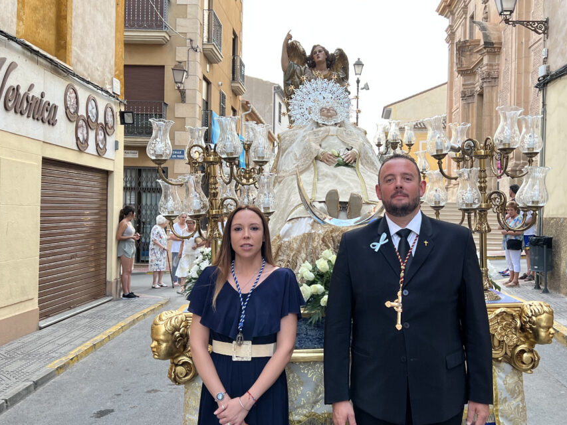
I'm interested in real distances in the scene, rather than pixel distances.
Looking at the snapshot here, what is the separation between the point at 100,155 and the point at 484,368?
9148 millimetres

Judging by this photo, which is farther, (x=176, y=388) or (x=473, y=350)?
(x=176, y=388)

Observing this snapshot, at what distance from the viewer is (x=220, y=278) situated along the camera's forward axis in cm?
300

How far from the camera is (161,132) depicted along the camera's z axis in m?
4.58

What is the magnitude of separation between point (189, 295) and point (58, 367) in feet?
13.6

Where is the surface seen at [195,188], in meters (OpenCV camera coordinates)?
(-0.65, -0.18, 4.63)

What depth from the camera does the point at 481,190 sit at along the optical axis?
450cm

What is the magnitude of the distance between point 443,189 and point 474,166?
634mm

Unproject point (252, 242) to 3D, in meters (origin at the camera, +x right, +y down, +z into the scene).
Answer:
(-0.15, 0.14, 2.96)

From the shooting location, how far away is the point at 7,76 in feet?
24.4

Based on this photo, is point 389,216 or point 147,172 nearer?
point 389,216

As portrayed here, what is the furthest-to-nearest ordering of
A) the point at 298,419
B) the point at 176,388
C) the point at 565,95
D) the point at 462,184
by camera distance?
the point at 565,95 → the point at 176,388 → the point at 462,184 → the point at 298,419

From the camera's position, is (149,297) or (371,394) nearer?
(371,394)

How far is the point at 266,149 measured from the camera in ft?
15.6

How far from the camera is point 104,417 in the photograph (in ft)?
16.9

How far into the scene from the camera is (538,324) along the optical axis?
12.4ft

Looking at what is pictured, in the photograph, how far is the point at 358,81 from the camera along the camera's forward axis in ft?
49.5

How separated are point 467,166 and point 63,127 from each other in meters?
6.36

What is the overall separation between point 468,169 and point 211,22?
59.1 feet

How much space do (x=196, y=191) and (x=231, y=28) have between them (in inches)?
942

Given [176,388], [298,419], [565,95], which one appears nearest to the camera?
[298,419]

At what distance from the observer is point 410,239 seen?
8.66ft

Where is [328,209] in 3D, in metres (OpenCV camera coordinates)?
(0.39, -0.03, 5.35)
